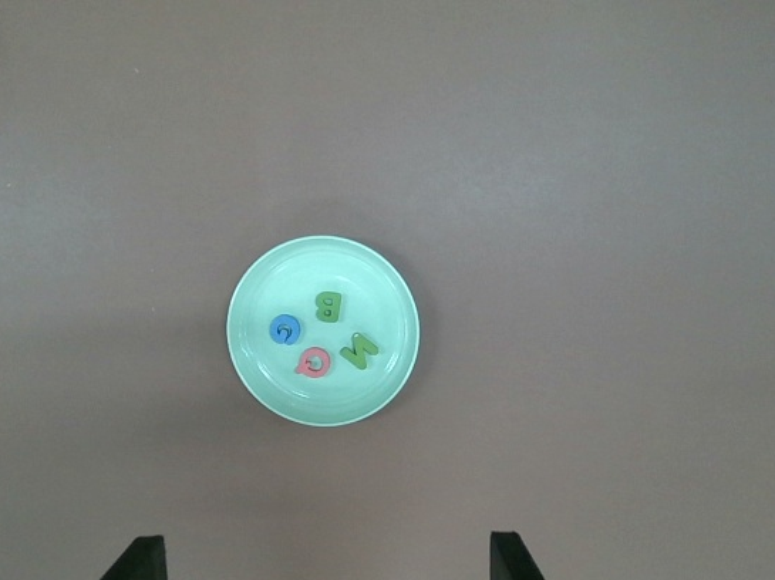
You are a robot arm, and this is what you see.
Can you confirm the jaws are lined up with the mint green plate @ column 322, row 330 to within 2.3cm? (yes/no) no
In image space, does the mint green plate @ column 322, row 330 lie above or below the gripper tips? Above.
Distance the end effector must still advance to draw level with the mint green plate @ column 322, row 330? Roughly 16.8in.
